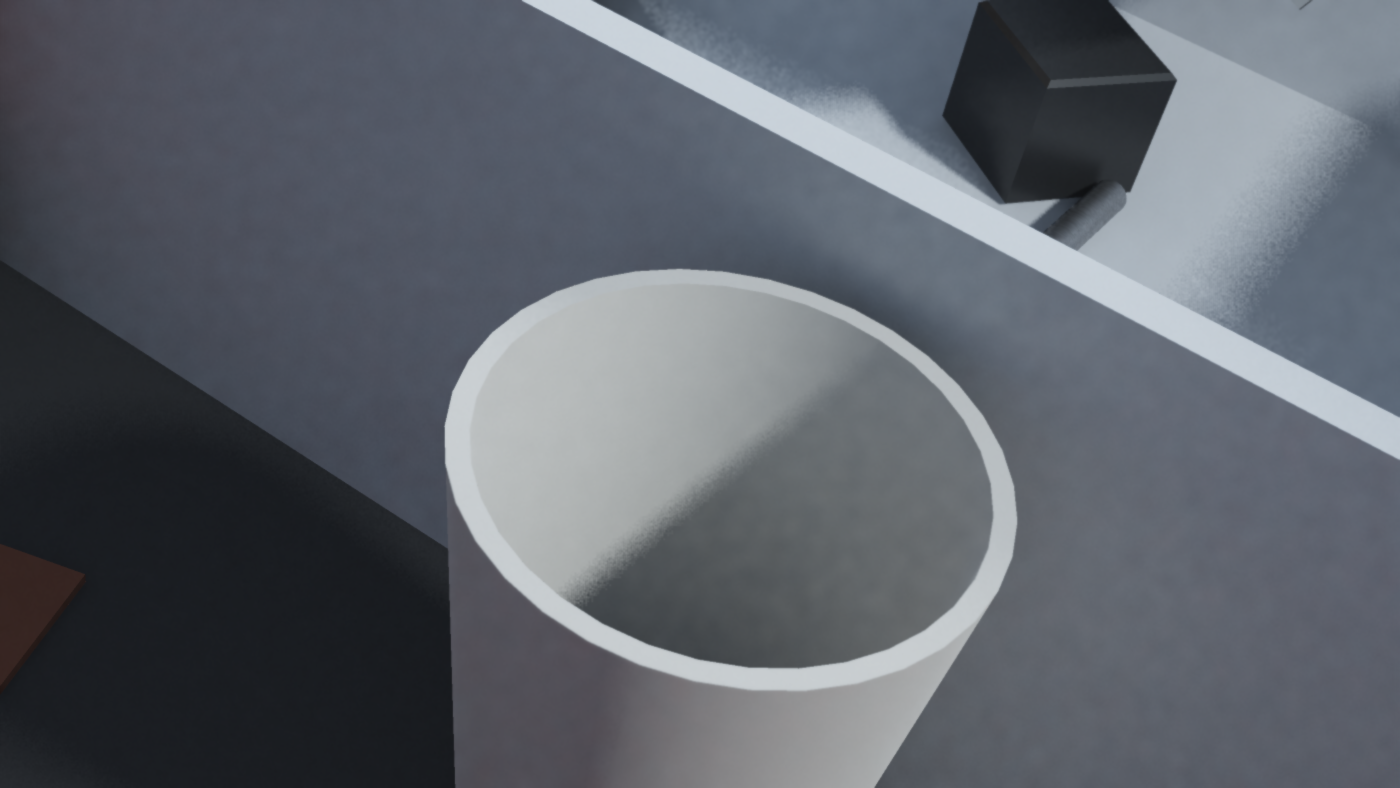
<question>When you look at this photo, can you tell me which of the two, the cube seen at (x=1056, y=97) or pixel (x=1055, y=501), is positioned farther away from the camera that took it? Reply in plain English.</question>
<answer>The cube seen at (x=1056, y=97) sits farther back.</answer>
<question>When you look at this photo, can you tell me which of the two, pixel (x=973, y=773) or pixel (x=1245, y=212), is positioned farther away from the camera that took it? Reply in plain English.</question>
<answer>Pixel (x=1245, y=212) sits farther back.</answer>
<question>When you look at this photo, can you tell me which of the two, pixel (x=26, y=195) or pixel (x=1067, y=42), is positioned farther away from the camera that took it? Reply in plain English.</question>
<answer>Pixel (x=1067, y=42) sits farther back.</answer>
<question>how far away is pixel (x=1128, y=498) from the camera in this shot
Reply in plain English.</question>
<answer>About 25.1 centimetres from the camera.</answer>
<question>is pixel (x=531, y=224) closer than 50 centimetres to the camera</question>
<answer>Yes</answer>
